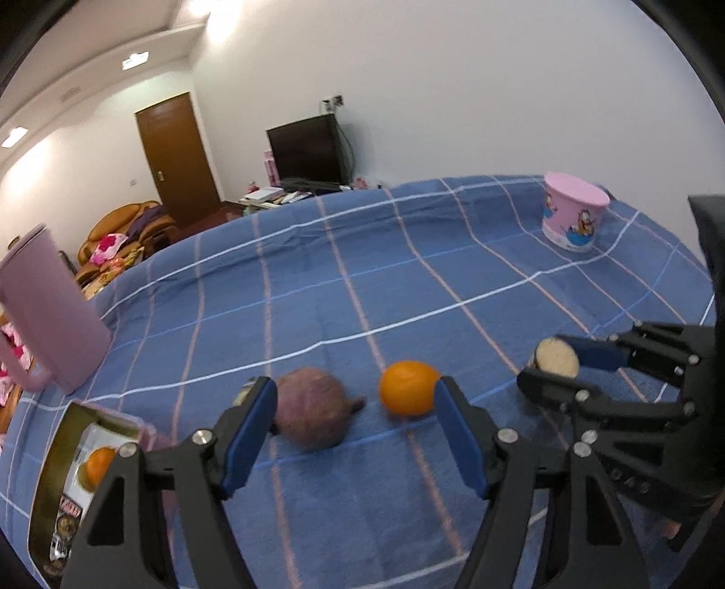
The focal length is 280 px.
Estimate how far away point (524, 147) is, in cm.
75.9
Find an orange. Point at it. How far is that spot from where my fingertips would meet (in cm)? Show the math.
Where the fingertips would meet: pixel (354, 381), depth: about 13.1 cm
Orange: pixel (407, 387), depth: about 15.6 cm
Ahead = object depth - fingertip depth = 15.6 - 13.1 = 2.5 cm
Right of the fingertips: about 3.1 cm
Down from the fingertips: about 1.1 cm
Straight-line distance = sqrt(ahead^2 + right^2 + down^2) = sqrt(2.5^2 + 3.1^2 + 1.1^2) = 4.1 cm
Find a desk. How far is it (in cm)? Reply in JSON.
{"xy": [407, 271], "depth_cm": 29.3}
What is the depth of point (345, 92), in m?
1.210
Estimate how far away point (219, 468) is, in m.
0.062
